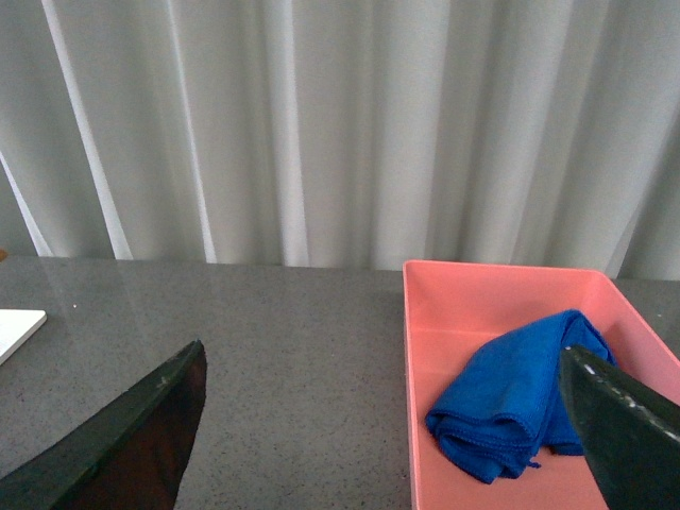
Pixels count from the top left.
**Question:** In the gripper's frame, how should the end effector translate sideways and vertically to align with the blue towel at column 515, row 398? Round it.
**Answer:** The gripper should go 0.15 meters right and 0.23 meters down.

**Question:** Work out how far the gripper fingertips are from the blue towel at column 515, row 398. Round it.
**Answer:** Close to 0.33 meters.

